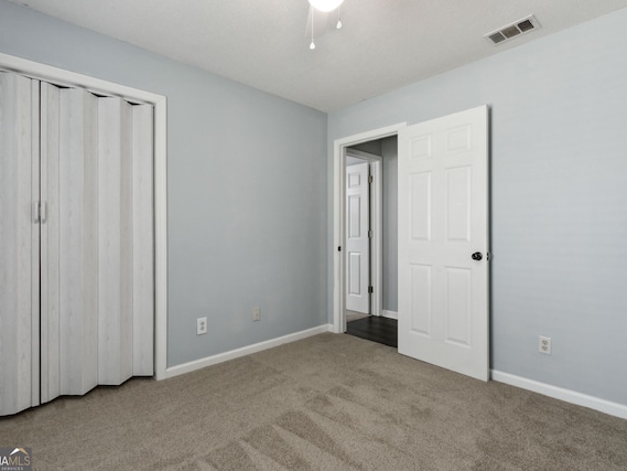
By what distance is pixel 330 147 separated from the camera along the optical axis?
3968 mm

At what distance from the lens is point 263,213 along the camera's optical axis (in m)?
3.36

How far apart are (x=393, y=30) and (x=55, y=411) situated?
3349 mm

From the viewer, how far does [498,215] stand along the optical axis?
263 centimetres

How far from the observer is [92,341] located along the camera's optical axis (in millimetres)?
2361

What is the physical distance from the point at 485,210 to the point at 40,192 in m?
3.14

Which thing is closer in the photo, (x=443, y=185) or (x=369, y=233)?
(x=443, y=185)

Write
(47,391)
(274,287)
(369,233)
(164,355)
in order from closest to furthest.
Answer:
(47,391) → (164,355) → (274,287) → (369,233)

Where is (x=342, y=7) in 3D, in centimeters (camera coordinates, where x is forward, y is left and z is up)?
(205, -18, 140)

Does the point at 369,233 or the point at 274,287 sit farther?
the point at 369,233

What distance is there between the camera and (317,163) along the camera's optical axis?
12.7ft

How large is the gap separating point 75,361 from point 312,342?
2.06 meters

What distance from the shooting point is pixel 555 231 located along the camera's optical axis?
7.71 ft

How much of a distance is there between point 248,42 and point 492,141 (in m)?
2.03

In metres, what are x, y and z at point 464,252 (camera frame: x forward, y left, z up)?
(2.73, -1.24, -0.13)

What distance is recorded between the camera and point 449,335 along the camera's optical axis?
2828mm

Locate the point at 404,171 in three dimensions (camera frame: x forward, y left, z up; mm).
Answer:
(3133, -859, 600)

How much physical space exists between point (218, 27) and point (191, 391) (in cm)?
257

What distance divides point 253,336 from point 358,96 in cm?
265

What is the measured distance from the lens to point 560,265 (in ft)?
7.65

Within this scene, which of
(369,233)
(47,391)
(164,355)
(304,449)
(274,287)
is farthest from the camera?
(369,233)

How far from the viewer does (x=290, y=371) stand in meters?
2.79

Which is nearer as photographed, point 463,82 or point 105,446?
point 105,446
